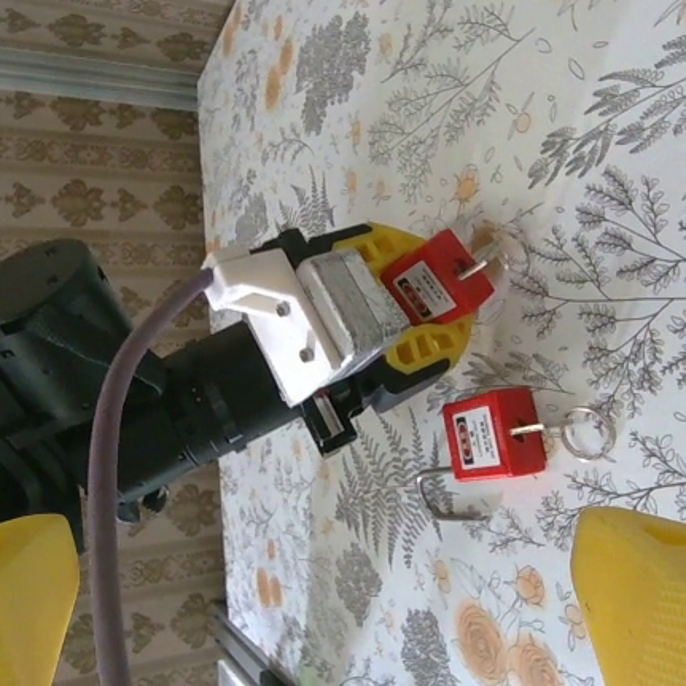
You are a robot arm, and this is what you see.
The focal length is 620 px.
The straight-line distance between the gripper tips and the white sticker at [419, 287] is 21.3 cm.
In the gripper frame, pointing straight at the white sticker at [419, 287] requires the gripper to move down.
